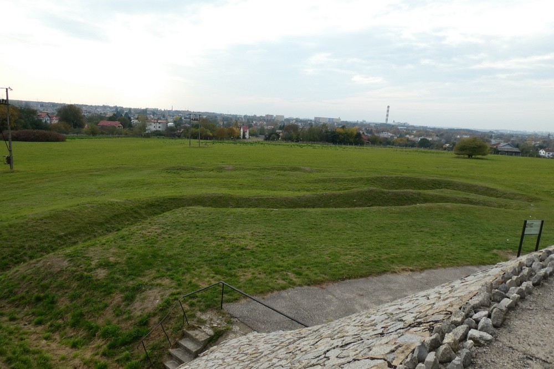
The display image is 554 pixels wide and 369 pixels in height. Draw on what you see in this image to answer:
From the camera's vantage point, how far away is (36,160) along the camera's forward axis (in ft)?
143

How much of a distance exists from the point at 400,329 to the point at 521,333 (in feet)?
5.33

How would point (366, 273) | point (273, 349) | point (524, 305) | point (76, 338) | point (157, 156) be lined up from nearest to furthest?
point (524, 305) < point (273, 349) < point (76, 338) < point (366, 273) < point (157, 156)

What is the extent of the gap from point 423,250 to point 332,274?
561 centimetres

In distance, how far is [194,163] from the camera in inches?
1665

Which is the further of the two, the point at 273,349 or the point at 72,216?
the point at 72,216

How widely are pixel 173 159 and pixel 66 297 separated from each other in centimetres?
3709

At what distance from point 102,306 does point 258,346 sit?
590cm

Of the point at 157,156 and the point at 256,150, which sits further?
the point at 256,150

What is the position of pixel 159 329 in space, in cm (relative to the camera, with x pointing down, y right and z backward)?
(416, -336, -909)

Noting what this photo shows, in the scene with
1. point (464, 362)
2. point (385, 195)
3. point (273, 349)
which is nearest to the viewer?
point (464, 362)

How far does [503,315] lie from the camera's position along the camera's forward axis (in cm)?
479

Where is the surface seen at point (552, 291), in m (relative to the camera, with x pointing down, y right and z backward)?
(1.94, 4.99, -5.75)

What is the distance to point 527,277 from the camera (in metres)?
6.05

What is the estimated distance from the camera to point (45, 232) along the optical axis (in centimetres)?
1467

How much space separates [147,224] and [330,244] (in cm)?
969

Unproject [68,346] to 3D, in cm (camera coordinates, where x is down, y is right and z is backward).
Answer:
(455, -584, -889)

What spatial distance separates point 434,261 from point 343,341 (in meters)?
9.94

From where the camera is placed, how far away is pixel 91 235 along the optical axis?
15.5 metres

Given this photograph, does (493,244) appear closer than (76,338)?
No

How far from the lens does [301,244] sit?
15.1 meters

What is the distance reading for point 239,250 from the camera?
14.0 m

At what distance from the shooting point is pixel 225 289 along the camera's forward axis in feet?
35.1
